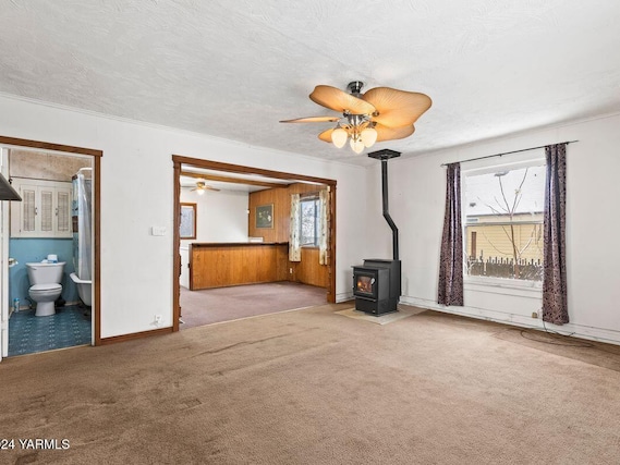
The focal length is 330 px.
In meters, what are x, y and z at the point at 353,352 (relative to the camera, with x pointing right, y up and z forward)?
(0.44, -1.20, 3.32)

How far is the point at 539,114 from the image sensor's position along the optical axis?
3.49 metres

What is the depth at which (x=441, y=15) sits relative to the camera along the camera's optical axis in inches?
75.3

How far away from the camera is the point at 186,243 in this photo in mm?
9135

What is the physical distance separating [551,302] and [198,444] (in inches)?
158

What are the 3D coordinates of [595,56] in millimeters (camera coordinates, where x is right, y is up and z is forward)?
(2056, 1270, 2323)

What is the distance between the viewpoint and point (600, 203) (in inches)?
140

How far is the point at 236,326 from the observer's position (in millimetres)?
4304

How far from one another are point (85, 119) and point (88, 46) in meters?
1.46

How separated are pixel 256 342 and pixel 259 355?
0.40 m

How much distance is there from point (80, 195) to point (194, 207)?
4.39 m

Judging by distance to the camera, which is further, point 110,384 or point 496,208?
point 496,208

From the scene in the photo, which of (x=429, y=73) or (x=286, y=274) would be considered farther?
(x=286, y=274)

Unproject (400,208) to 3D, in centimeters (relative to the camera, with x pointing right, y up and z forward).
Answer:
(155, 41, 566)

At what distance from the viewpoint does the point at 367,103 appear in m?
2.45

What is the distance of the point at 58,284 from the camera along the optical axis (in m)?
4.90

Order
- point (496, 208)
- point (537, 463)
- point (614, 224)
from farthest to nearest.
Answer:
point (496, 208) > point (614, 224) > point (537, 463)

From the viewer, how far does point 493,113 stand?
3.49 m

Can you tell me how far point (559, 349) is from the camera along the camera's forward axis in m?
3.34

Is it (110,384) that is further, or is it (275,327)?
(275,327)

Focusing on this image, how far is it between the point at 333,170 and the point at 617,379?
4.42 metres

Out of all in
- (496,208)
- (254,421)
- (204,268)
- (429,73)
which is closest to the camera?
(254,421)

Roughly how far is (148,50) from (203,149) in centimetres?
200
